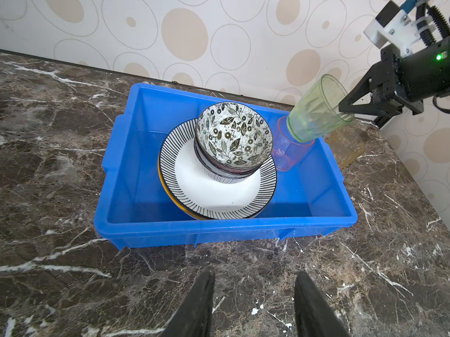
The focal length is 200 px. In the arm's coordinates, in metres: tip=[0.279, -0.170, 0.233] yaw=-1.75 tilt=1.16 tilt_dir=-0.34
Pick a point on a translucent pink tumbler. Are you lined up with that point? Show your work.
Translucent pink tumbler: at (289, 151)
Spot straight below the gripper: (195, 319)
Offset right in the image ≈ 0.132 m
Offset up in the image ≈ 0.258 m
Image right, in the arm's axes = (cos(yaw), sin(yaw)) = (cos(-1.75), sin(-1.75)) = (-0.178, -0.984)
Image up, in the arm's axes = (-sin(yaw), cos(yaw)) = (0.984, -0.178)
Move = offset right × image right + offset up × image up = 0.132 × (-0.178, -0.984) + 0.258 × (0.984, -0.178) = (0.230, -0.176) m
Target = tip + move = (0.279, -0.170) + (0.230, -0.176) = (0.509, -0.346) m
Length of the move = √(0.230² + (-0.176)²) = 0.290 m
Lined up (within 0.02 m)? 0.290 ≥ 0.02, so no
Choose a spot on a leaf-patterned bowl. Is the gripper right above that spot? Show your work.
Leaf-patterned bowl: at (233, 131)
Spot straight below the gripper: (195, 319)
Offset right in the image ≈ 0.012 m
Offset up in the image ≈ 0.248 m
Image right, in the arm's axes = (cos(yaw), sin(yaw)) = (cos(-1.75), sin(-1.75)) = (-0.178, -0.984)
Image up, in the arm's axes = (-sin(yaw), cos(yaw)) = (0.984, -0.178)
Move = offset right × image right + offset up × image up = 0.012 × (-0.178, -0.984) + 0.248 × (0.984, -0.178) = (0.242, -0.056) m
Target = tip + move = (0.279, -0.170) + (0.242, -0.056) = (0.521, -0.226) m
Length of the move = √(0.242² + (-0.056)²) = 0.248 m
Lined up (within 0.02 m)? 0.248 ≥ 0.02, so no
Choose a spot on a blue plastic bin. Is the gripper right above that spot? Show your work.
Blue plastic bin: at (140, 128)
Spot straight below the gripper: (195, 319)
Offset right in the image ≈ -0.141 m
Offset up in the image ≈ 0.251 m
Image right, in the arm's axes = (cos(yaw), sin(yaw)) = (cos(-1.75), sin(-1.75)) = (-0.178, -0.984)
Image up, in the arm's axes = (-sin(yaw), cos(yaw)) = (0.984, -0.178)
Move = offset right × image right + offset up × image up = -0.141 × (-0.178, -0.984) + 0.251 × (0.984, -0.178) = (0.272, 0.094) m
Target = tip + move = (0.279, -0.170) + (0.272, 0.094) = (0.551, -0.076) m
Length of the move = √(0.272² + 0.094²) = 0.288 m
Lined up (within 0.02 m)? 0.288 ≥ 0.02, so no
